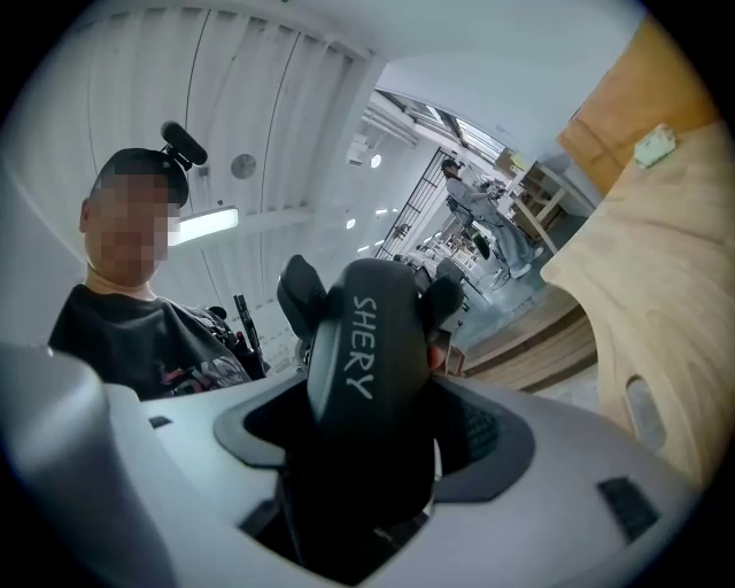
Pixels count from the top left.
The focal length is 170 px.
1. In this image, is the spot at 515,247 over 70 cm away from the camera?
Yes.
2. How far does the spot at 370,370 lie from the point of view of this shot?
~8.2 cm.
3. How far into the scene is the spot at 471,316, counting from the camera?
~212.4 cm.
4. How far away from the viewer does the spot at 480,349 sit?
~145.2 cm.
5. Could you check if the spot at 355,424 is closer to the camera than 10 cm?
Yes.
